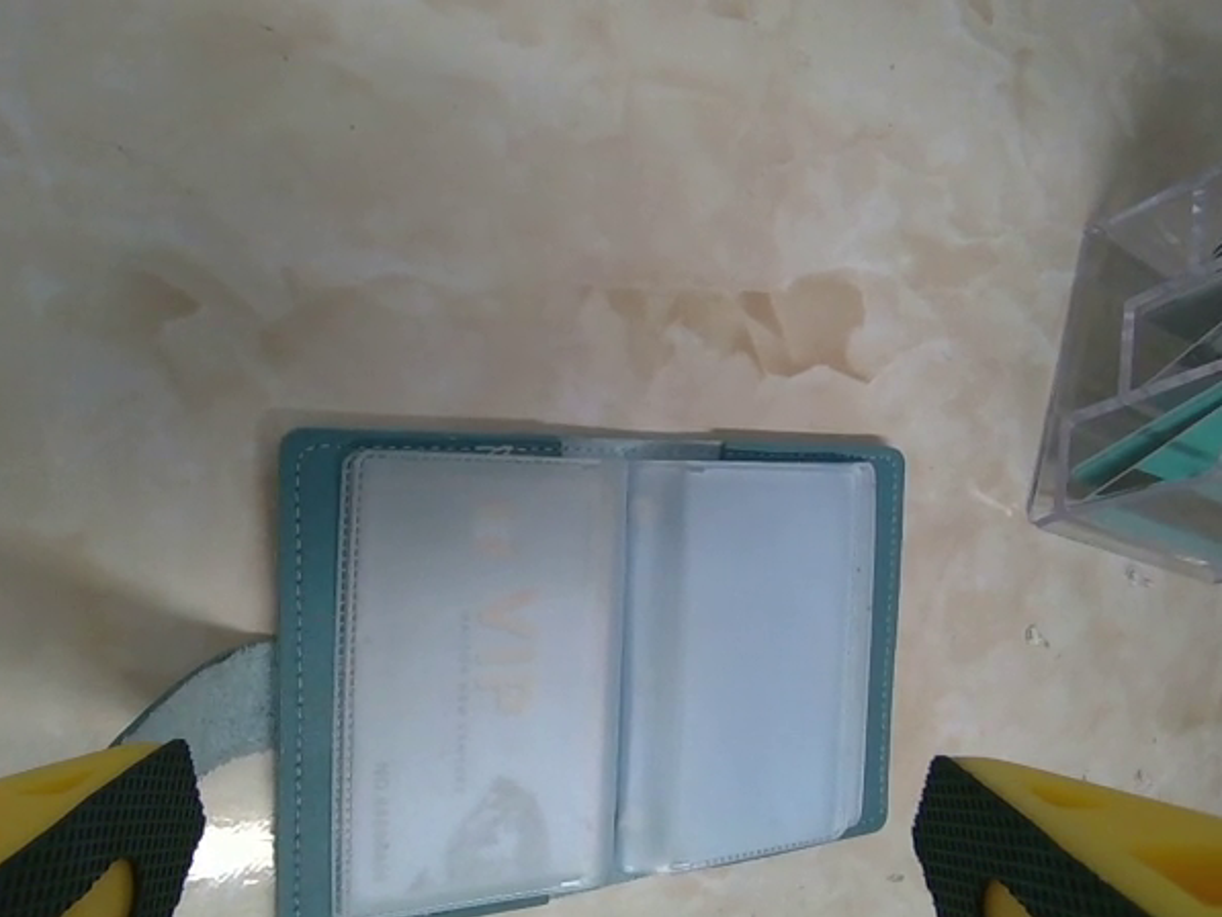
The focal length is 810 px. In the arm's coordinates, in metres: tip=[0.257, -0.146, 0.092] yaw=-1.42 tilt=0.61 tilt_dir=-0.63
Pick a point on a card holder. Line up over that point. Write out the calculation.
Card holder: pixel (588, 686)
Spot straight below the gripper: (400, 660)
Offset right in the picture ≈ 0.041 m
Offset up in the picture ≈ -0.010 m
Picture right, in the arm's axes = (cos(yaw), sin(yaw)) = (cos(-1.42), sin(-1.42)) = (0.150, -0.989)
Picture up, in the arm's axes = (-sin(yaw), cos(yaw)) = (0.989, 0.150)
Move = offset right × picture right + offset up × picture up = 0.041 × (0.150, -0.989) + (-0.010) × (0.989, 0.150) = (-0.004, -0.042) m
New position = tip + move = (0.257, -0.146) + (-0.004, -0.042) = (0.253, -0.188) m
Length of the move = √((-0.004)² + (-0.042)²) = 0.042 m
Already lined up (within 0.02 m)? 0.042 ≥ 0.02, so no
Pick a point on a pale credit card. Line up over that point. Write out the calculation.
Pale credit card: pixel (475, 676)
Spot straight below the gripper: (400, 660)
Offset right in the picture ≈ 0.015 m
Offset up in the picture ≈ -0.005 m
Picture right, in the arm's axes = (cos(yaw), sin(yaw)) = (cos(-1.42), sin(-1.42)) = (0.150, -0.989)
Picture up, in the arm's axes = (-sin(yaw), cos(yaw)) = (0.989, 0.150)
Move = offset right × picture right + offset up × picture up = 0.015 × (0.150, -0.989) + (-0.005) × (0.989, 0.150) = (-0.003, -0.016) m
New position = tip + move = (0.257, -0.146) + (-0.003, -0.016) = (0.254, -0.162) m
Length of the move = √((-0.003)² + (-0.016)²) = 0.016 m
Already lined up (within 0.02 m)? 0.016 < 0.02, so yes
